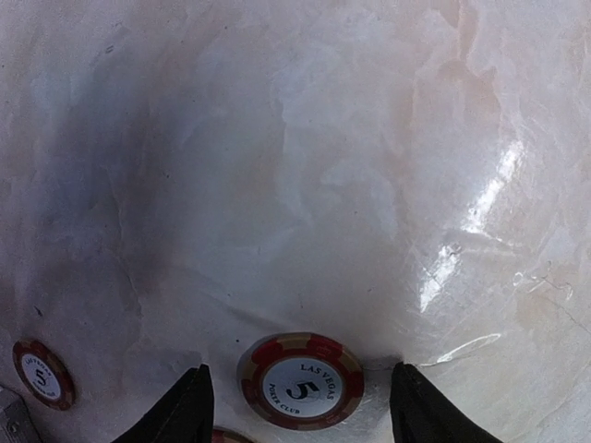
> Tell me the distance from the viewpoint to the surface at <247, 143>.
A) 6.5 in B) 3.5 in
B
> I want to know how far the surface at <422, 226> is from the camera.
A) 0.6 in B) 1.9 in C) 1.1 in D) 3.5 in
D
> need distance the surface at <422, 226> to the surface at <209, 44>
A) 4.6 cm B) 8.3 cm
B
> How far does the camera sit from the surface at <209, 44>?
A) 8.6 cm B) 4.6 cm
A
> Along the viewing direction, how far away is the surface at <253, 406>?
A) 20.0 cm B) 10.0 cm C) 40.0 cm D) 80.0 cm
B
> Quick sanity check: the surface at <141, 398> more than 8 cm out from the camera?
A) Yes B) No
A
